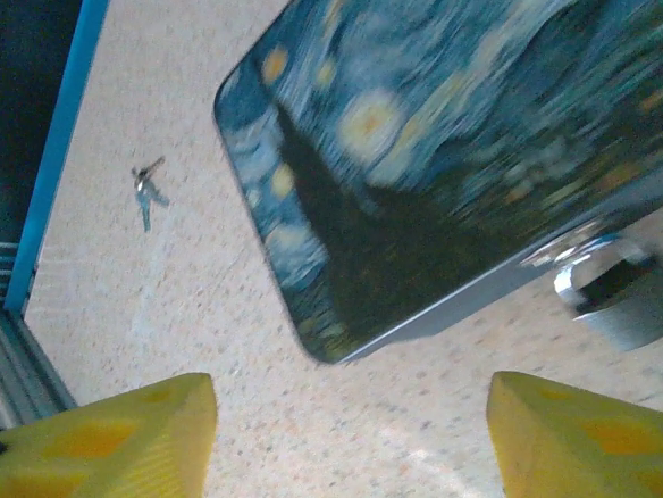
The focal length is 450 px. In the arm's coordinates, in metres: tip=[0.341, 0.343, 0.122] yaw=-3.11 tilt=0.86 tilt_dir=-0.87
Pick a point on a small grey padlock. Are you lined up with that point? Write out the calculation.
Small grey padlock: at (631, 299)
Going straight down, the gripper lands at: (508, 351)
Error right in the picture ≈ 0.047 m
Error up in the picture ≈ 0.020 m
Picture right, in the arm's axes = (cos(yaw), sin(yaw)) = (cos(-3.11), sin(-3.11)) = (-1.000, -0.032)
Picture up, in the arm's axes = (-sin(yaw), cos(yaw)) = (0.032, -1.000)
Move = error right * picture right + error up * picture up = 0.047 * (-1.000, -0.032) + 0.020 * (0.032, -1.000) = (-0.046, -0.022) m
New position = tip + move = (0.341, 0.343) + (-0.046, -0.022) = (0.295, 0.321) m
Distance to move = sqrt((-0.046)^2 + (-0.022)^2) = 0.051 m
Lined up (within 0.02 m)? 0.051 >= 0.02, so no
